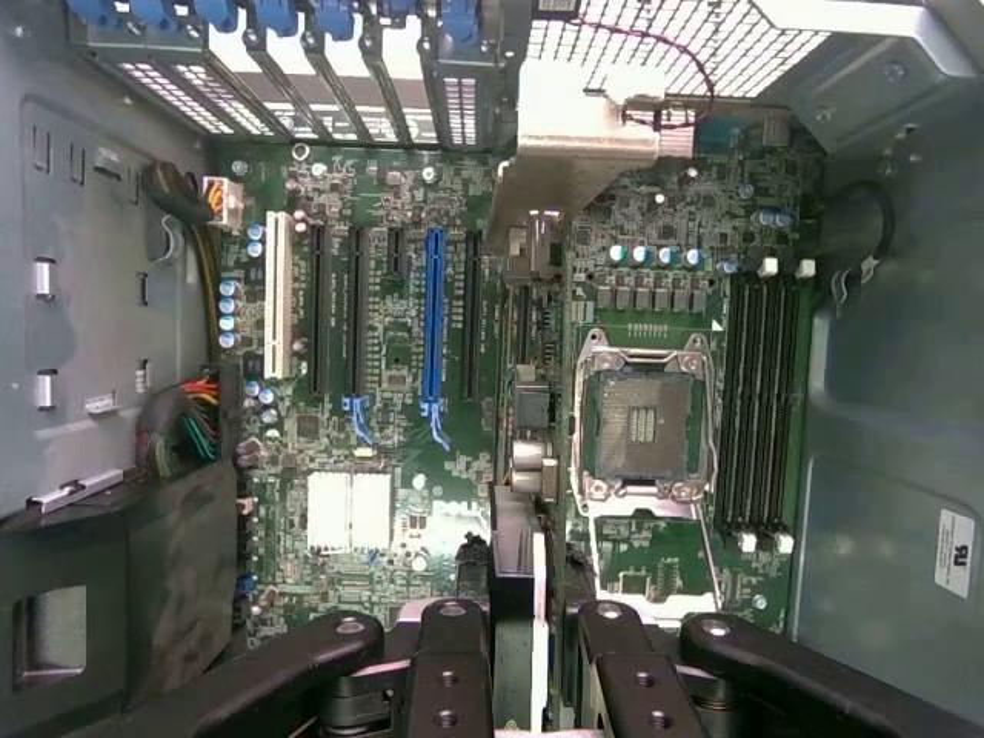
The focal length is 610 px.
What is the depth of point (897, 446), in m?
0.26
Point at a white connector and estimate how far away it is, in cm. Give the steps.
Pixel: (279, 303)
Opposite edges: (277, 377), (279, 213)
Size in pixels = √((279 − 277)² + (377 − 213)²) = 164 px
Physical size ≈ 8.5 cm
Depth = focal length × physical size / size in pixels = 610 × 8.5 / 164 = 31.6 cm
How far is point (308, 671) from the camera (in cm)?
8.7
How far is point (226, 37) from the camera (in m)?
0.21
